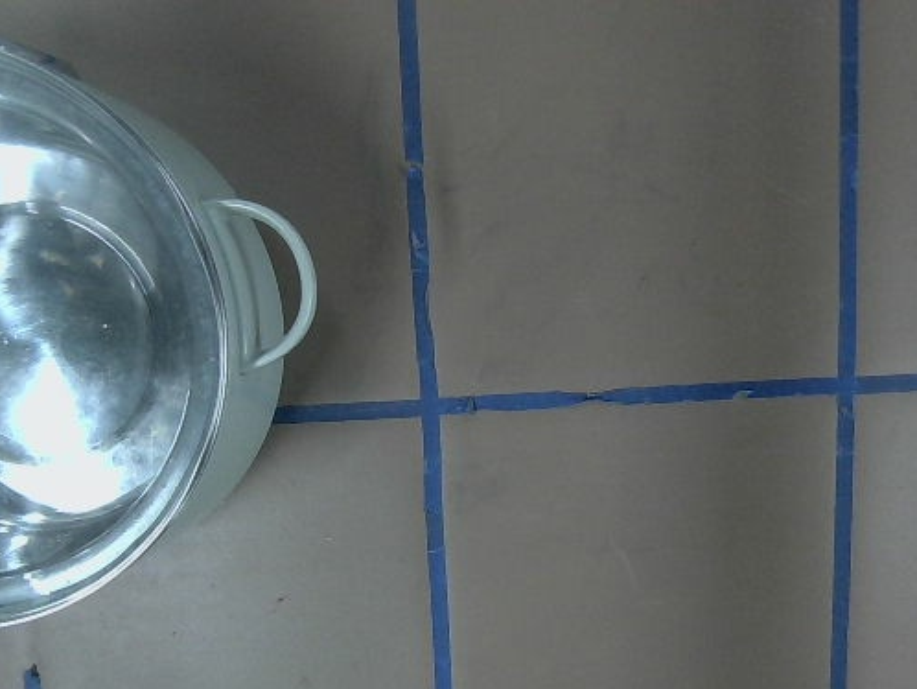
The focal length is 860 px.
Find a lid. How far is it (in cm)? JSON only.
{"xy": [39, 339], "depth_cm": 43.3}
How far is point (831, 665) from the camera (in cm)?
51.5
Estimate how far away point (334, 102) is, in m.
0.47
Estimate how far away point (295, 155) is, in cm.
46.9
